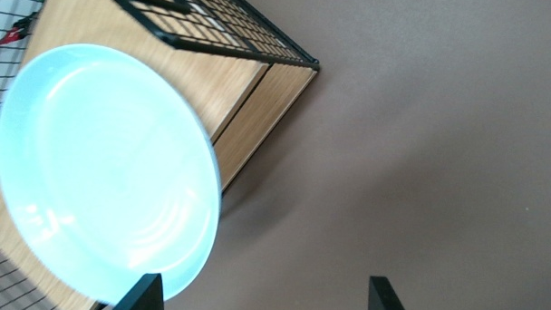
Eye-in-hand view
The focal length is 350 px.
[INFO] Image-frame vertical shift to point the jaws at the plate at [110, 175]: up
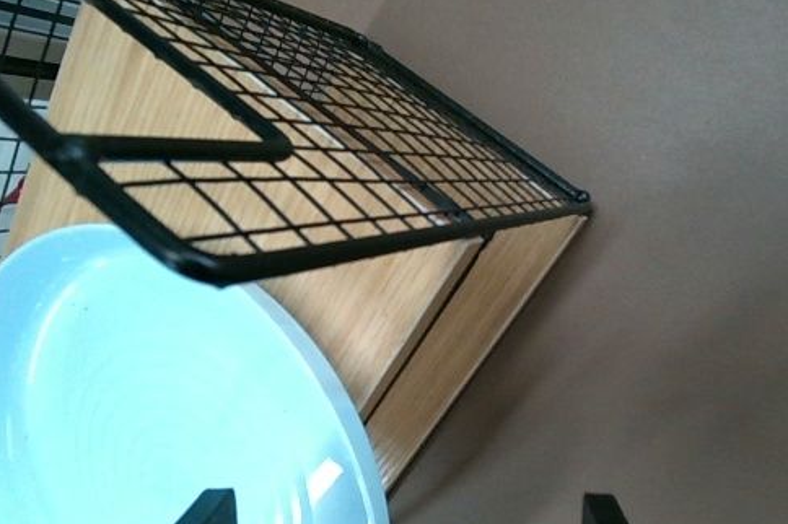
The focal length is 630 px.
[INFO] Image-frame vertical shift to point the jaws at the plate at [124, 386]: up
